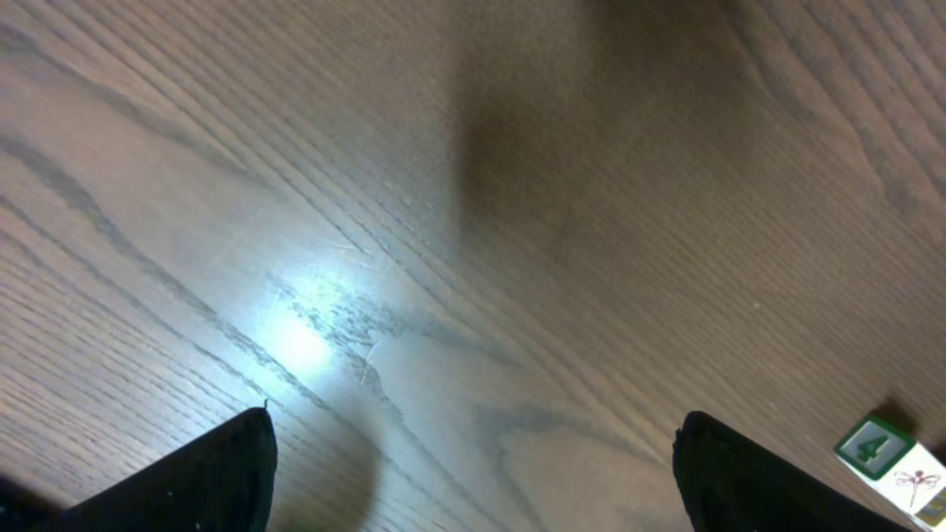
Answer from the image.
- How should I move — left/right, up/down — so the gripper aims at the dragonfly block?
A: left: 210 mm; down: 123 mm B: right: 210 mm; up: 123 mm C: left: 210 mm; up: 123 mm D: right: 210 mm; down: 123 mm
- D
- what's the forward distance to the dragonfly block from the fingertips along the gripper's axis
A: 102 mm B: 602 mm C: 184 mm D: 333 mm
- A
